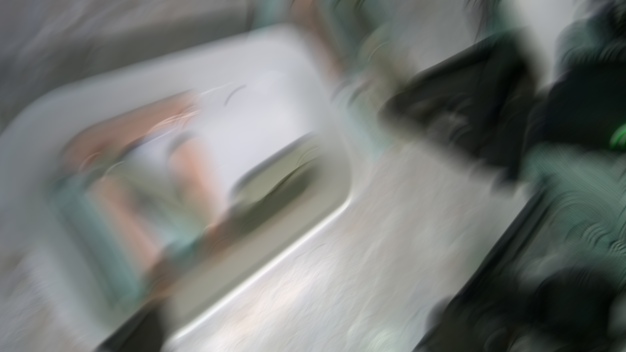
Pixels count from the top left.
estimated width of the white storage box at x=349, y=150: 16.4 cm
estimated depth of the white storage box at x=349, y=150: 26.9 cm
